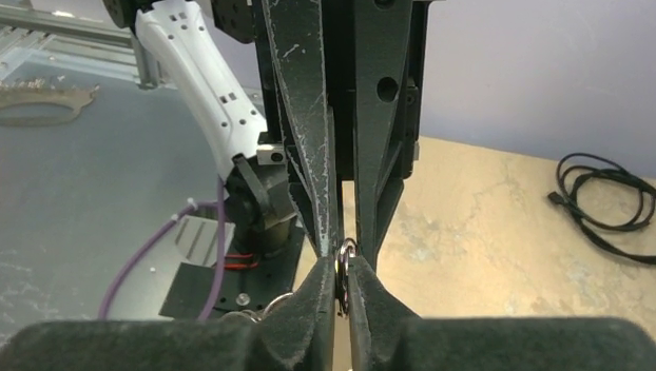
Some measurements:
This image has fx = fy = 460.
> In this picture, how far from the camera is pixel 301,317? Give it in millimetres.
90 millimetres
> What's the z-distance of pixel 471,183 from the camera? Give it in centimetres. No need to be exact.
67 centimetres
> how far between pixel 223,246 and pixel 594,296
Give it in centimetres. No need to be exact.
46 centimetres
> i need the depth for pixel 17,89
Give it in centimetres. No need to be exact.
70 centimetres
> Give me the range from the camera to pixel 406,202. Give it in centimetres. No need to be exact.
64 centimetres
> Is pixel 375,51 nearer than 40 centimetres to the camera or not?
yep
